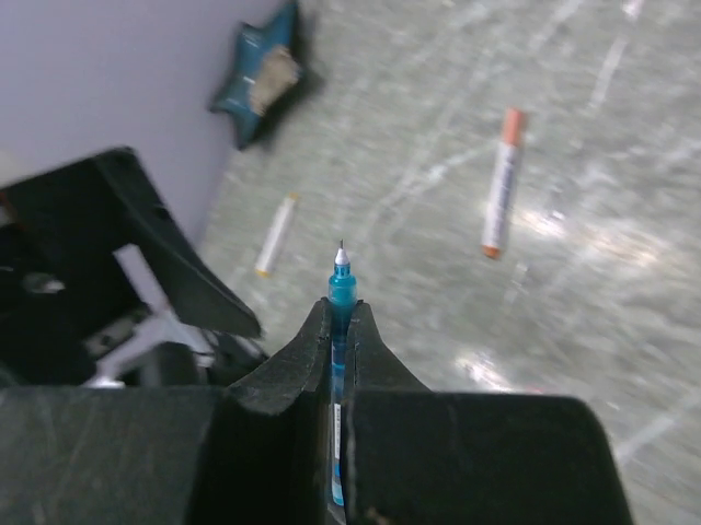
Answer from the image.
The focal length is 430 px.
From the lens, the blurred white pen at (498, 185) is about 35.2 centimeters away.
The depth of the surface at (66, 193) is 20.8 centimeters.
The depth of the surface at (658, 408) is 26.1 centimeters.
